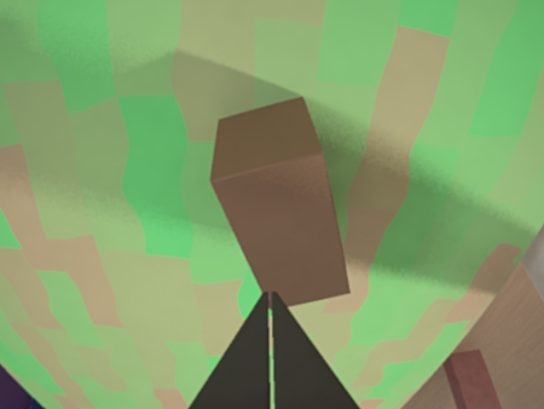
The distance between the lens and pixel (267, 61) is 6.6 inches.
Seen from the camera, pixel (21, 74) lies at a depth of 6.1 inches.
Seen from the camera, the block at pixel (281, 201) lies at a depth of 5.8 inches.
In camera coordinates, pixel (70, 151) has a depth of 7.4 inches.
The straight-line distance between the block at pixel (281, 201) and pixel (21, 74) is 6.0 inches.
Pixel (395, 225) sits 9.3 inches from the camera.
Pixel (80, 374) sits 14.0 inches from the camera.
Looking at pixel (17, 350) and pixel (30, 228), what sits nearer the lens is pixel (30, 228).
